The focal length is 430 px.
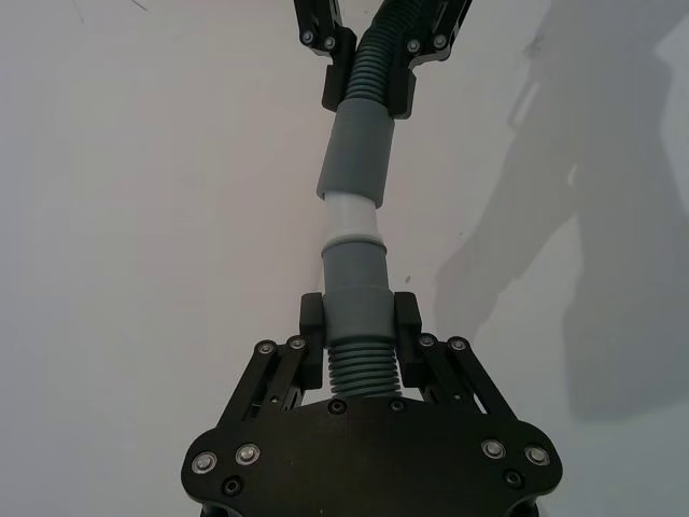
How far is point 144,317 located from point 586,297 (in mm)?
307

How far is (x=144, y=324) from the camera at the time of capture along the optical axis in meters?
0.334

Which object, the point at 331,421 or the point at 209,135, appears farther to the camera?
the point at 209,135

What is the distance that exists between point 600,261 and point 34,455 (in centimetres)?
41.3

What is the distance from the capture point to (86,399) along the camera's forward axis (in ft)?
1.060

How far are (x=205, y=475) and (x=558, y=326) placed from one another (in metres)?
0.188

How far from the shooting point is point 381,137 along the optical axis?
0.161 metres

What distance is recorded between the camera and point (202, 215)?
1.098ft

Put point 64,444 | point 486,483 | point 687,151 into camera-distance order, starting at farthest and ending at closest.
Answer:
point 64,444, point 687,151, point 486,483

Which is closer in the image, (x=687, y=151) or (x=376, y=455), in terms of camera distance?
(x=376, y=455)

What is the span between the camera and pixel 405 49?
164mm

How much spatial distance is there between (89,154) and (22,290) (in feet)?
0.415

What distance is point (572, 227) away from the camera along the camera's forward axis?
8.81 inches

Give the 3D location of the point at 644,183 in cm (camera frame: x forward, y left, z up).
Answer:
(20.7, -14.9, 3.8)

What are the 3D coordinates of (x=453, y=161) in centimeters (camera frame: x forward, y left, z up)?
(29.4, -7.7, 6.9)

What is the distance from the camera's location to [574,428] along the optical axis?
201 millimetres

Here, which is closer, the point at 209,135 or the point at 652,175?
the point at 652,175

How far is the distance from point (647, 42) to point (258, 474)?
0.275 metres

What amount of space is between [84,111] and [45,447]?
0.282 meters

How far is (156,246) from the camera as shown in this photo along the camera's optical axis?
0.340 meters

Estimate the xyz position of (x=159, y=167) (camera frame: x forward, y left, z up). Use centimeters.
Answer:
(34.8, 15.2, 7.6)

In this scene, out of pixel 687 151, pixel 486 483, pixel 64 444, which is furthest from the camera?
pixel 64 444

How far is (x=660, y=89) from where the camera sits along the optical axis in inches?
8.43
